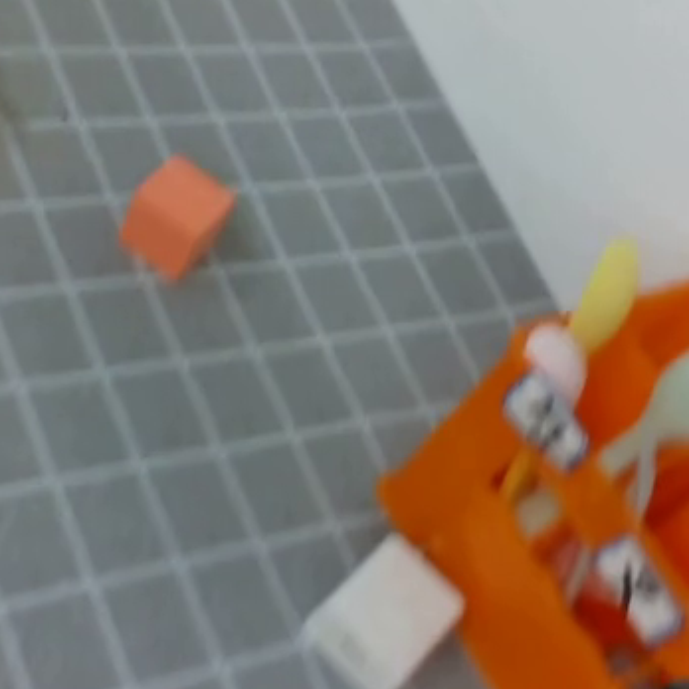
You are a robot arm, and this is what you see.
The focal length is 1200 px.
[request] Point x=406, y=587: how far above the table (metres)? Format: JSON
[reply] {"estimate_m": 0.025}
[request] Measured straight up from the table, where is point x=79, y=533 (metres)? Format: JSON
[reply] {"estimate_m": 0.000}
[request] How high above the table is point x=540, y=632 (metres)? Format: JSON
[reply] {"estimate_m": 0.046}
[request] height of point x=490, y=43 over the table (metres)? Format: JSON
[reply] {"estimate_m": 0.066}
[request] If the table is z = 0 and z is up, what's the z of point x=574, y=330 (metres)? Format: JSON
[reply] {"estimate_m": 0.119}
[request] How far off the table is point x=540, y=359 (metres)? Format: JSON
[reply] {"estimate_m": 0.128}
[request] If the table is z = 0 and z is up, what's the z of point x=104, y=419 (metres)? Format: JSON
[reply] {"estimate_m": 0.000}
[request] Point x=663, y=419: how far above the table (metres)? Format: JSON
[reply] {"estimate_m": 0.123}
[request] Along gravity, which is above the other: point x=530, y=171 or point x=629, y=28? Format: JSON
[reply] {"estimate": "point x=629, y=28"}
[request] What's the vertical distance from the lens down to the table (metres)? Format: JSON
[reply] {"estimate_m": 0.449}
